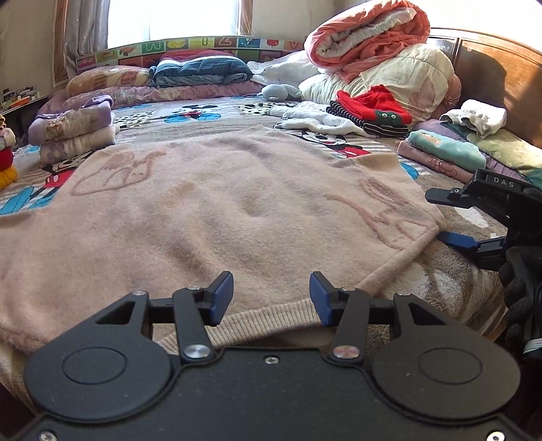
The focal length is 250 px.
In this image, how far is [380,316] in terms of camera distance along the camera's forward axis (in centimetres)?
8.7

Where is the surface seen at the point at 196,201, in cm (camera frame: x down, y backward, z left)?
(-2.0, -27.9, 8.6)

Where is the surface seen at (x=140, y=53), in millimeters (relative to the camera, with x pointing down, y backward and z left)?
(-1134, -1282, 907)

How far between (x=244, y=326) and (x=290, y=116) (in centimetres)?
68.3

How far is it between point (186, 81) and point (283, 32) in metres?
0.934

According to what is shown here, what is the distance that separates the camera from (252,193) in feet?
0.993

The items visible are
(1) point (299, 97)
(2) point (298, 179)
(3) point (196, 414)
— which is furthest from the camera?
(1) point (299, 97)

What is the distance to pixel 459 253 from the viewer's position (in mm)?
234

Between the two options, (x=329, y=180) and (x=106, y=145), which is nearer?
(x=329, y=180)

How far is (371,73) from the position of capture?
0.750 meters

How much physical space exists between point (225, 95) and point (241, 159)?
1.007m

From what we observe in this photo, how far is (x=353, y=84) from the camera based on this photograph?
807 millimetres

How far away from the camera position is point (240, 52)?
4.925ft

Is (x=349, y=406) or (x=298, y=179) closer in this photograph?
(x=349, y=406)

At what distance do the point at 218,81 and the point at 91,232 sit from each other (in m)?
1.270

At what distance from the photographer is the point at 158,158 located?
39.0 cm

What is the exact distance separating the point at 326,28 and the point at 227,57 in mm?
675

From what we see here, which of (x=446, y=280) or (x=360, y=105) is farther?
(x=360, y=105)

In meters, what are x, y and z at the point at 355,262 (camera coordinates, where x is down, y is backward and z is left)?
(0.039, -0.217, -0.075)

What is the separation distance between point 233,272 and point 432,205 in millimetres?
269

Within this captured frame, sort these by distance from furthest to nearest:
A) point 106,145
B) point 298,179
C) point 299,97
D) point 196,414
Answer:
point 299,97 → point 106,145 → point 298,179 → point 196,414

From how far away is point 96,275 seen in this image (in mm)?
176

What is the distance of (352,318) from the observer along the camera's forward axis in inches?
2.99
